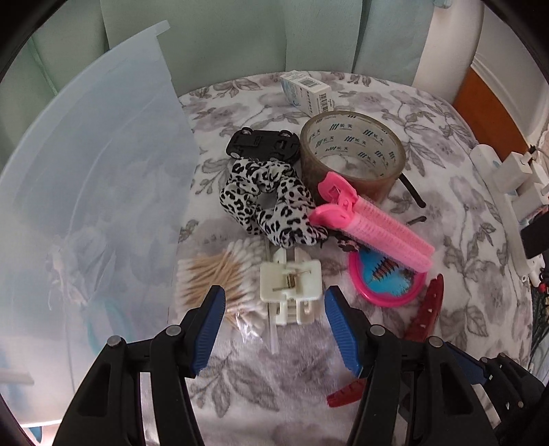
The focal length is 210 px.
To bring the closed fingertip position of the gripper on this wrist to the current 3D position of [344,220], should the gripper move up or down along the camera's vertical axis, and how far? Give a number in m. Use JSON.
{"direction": "up", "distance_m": 0.044}

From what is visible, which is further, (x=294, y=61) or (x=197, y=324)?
(x=294, y=61)

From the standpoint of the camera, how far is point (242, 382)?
5.13 inches

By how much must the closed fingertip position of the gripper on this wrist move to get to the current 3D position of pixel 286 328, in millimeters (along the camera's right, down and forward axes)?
(10, 33, 14)

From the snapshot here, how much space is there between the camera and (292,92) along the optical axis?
0.216m

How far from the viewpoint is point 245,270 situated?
14.2 centimetres

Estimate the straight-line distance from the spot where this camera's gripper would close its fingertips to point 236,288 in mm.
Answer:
25

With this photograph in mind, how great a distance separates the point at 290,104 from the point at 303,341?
27.3 centimetres

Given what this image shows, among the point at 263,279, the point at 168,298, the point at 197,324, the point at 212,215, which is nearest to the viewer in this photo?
the point at 197,324

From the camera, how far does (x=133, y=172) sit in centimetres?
12.2

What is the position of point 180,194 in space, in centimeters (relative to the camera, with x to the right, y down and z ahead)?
(-9.1, -4.0, 19.1)

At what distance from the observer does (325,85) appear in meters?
0.184

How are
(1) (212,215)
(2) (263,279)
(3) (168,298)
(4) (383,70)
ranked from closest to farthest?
(2) (263,279), (3) (168,298), (1) (212,215), (4) (383,70)

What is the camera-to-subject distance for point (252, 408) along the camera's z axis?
12.0cm

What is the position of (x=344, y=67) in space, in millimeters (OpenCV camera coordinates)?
(114, -268, 243)

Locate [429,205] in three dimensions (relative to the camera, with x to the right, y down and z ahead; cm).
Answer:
(15.4, -2.9, 16.6)

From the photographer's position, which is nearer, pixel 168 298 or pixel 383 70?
pixel 168 298

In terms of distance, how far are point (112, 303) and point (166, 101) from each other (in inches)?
7.25

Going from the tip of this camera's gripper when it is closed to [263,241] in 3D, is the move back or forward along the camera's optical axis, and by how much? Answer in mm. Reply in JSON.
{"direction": "forward", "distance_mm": 30}

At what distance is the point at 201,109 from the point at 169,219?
19.7 centimetres

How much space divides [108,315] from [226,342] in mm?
111

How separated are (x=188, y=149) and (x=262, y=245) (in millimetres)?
134

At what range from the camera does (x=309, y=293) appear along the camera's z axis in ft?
0.372

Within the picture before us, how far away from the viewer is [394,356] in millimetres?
58

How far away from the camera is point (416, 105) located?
231 millimetres

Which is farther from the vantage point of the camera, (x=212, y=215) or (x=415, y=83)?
(x=415, y=83)

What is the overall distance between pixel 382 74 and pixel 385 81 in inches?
0.53
